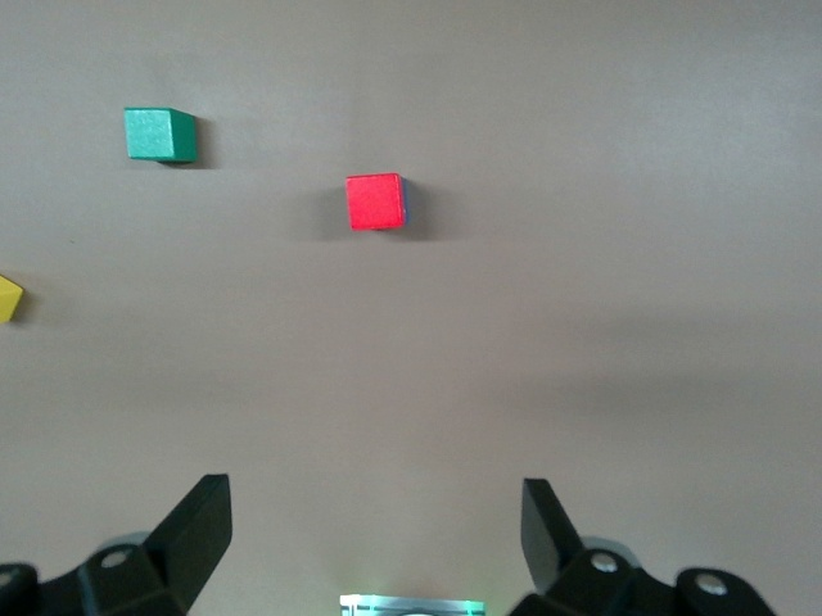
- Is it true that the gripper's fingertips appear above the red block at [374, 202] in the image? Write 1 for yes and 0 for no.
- 0.
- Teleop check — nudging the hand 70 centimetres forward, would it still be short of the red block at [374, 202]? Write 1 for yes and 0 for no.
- 0
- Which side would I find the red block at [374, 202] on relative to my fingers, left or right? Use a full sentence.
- Measured against the claw, the red block at [374, 202] lies left.
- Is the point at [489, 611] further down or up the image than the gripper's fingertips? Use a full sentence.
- The point at [489, 611] is further down in the image.
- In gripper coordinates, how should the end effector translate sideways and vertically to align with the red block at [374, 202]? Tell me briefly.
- Go 2.3 centimetres left and 12.4 centimetres up.
